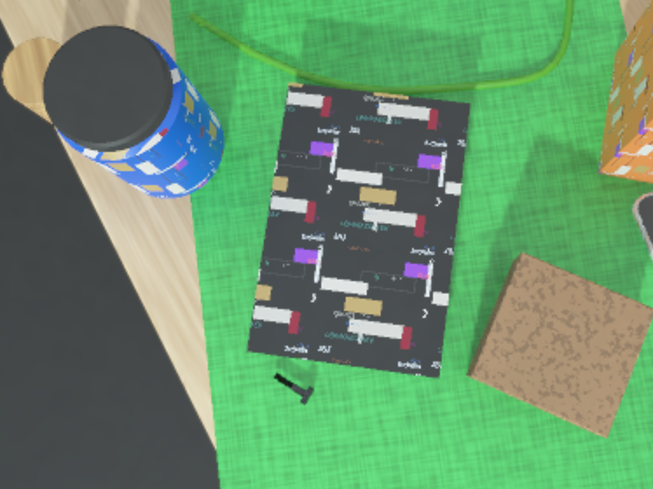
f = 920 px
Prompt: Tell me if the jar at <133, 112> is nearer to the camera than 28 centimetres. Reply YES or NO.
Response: NO

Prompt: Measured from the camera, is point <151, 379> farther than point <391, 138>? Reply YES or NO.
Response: YES

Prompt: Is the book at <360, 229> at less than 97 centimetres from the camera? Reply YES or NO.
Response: YES

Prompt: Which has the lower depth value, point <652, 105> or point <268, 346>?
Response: point <652, 105>

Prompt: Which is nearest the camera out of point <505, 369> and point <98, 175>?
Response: point <505, 369>

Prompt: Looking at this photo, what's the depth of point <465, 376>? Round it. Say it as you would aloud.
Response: sixty-one centimetres

